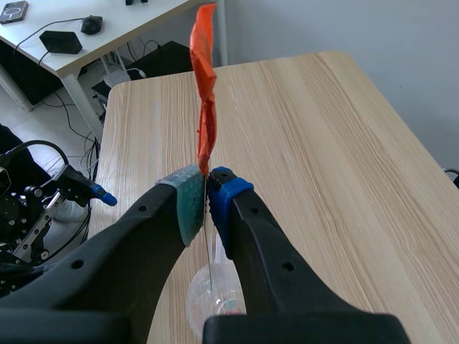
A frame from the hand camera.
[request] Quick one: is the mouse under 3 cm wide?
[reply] no
